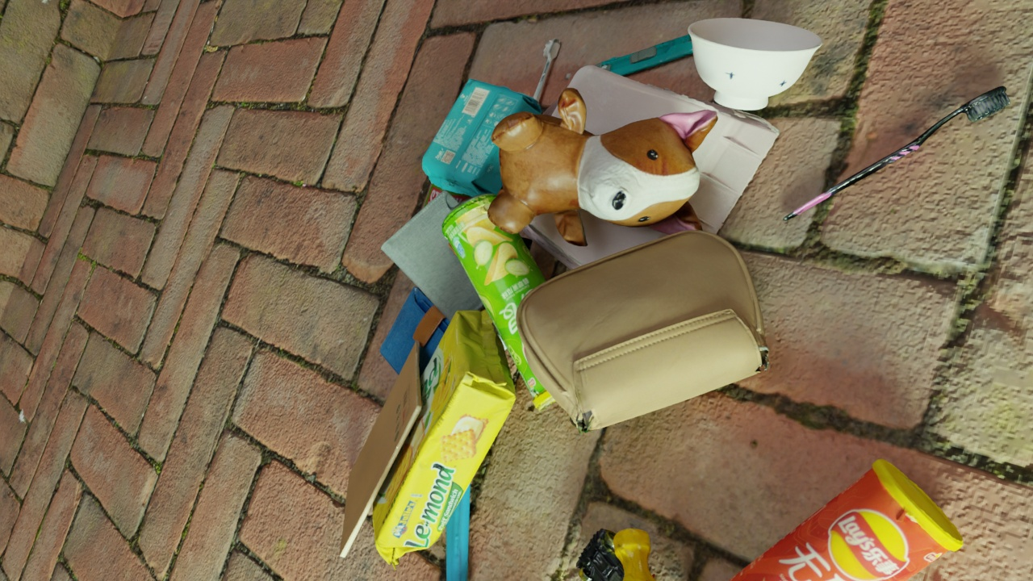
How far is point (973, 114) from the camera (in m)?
0.606
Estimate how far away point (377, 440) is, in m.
0.830
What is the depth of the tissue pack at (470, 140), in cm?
83.4
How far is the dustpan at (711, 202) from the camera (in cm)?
79.4
